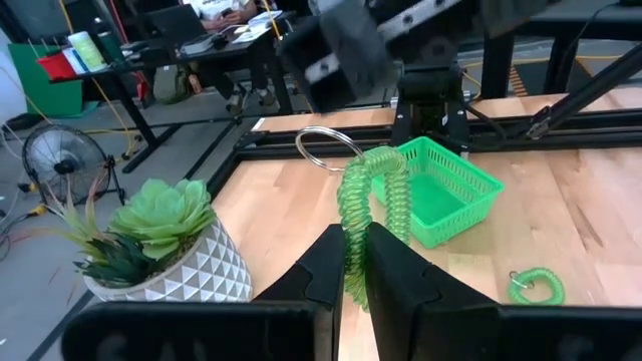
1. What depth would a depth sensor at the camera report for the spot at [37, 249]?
2.088 m
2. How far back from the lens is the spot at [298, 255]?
0.433 m
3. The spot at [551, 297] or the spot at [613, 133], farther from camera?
the spot at [613, 133]
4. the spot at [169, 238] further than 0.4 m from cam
no
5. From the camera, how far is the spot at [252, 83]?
2.923 m
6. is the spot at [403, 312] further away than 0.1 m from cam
no
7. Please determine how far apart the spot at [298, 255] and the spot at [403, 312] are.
0.377 m
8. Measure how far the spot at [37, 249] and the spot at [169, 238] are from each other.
2.517 m
